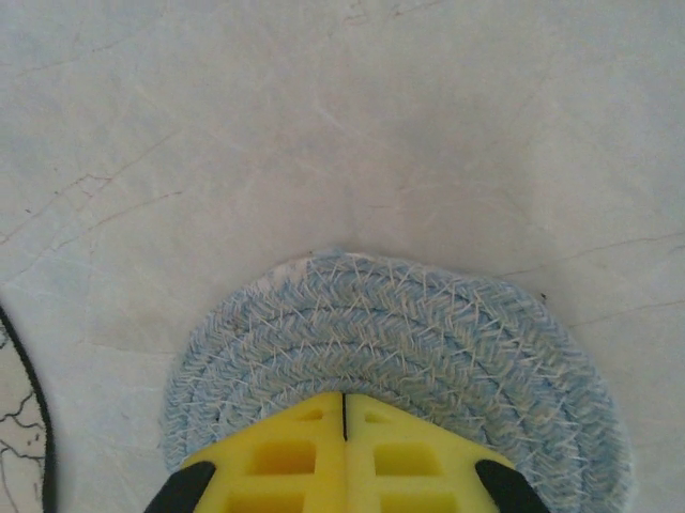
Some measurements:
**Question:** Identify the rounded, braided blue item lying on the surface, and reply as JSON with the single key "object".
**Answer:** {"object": "woven mat"}

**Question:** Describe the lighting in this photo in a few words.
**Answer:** Dim, soft and fairly even

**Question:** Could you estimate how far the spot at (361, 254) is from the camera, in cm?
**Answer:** 8.8 cm

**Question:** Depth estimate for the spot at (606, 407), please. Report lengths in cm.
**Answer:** 8.4 cm

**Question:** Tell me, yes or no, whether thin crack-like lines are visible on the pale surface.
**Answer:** Yes, there are some.

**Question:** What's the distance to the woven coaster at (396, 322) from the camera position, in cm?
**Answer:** 8.8 cm

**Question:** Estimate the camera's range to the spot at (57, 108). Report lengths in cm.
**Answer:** 10.1 cm

